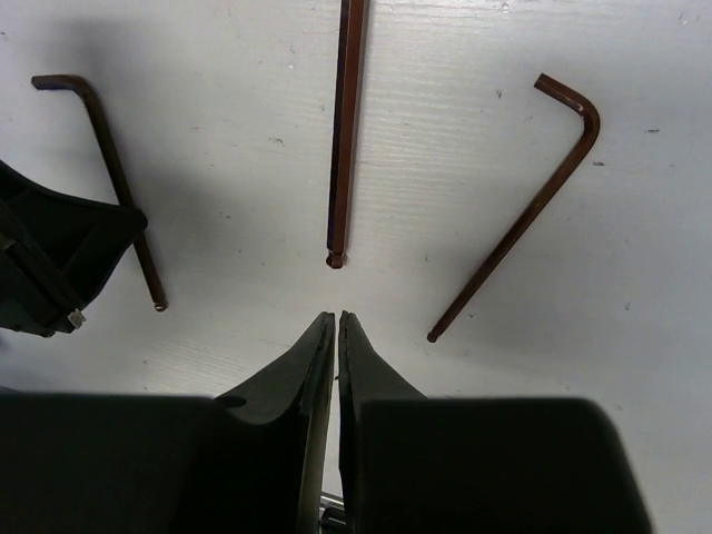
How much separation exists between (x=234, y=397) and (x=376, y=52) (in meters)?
0.167

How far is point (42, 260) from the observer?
203 mm

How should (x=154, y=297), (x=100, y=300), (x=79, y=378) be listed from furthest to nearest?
(x=79, y=378) → (x=100, y=300) → (x=154, y=297)

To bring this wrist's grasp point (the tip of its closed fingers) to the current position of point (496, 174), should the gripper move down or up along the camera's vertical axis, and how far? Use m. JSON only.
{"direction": "up", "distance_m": 0.062}

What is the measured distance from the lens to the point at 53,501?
0.029 metres

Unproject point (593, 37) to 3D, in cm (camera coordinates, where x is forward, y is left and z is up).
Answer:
(16.4, -9.0, 9.0)

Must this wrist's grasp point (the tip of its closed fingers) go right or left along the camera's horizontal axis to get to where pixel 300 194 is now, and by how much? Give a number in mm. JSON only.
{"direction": "left", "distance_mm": 24}

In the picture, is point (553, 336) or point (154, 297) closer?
point (553, 336)

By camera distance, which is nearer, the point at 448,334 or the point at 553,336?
the point at 553,336

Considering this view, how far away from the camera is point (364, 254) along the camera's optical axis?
0.243 meters

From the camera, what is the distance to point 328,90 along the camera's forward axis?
20.6cm

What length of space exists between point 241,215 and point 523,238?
0.157 metres

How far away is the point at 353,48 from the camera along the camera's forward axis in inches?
7.36

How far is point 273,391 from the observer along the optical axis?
8.1 centimetres

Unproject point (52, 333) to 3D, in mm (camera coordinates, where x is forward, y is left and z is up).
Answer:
(212, 150, -29)

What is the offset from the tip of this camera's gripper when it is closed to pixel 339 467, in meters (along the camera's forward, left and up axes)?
(-0.097, -0.004, -0.007)

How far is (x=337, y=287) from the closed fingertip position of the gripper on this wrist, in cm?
11.2

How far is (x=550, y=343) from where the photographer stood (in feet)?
0.767

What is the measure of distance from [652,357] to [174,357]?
324mm

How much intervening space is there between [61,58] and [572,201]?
0.282m

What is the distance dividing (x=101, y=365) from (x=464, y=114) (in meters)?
0.371

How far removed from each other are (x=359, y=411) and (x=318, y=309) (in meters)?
0.242

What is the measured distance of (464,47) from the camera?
0.179 m

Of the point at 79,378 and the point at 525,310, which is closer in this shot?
the point at 525,310

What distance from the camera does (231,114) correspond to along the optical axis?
22.7 cm

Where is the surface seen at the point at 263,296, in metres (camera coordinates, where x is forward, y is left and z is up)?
(0.284, 0.061, -0.015)

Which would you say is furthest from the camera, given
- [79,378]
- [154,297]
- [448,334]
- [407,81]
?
[79,378]
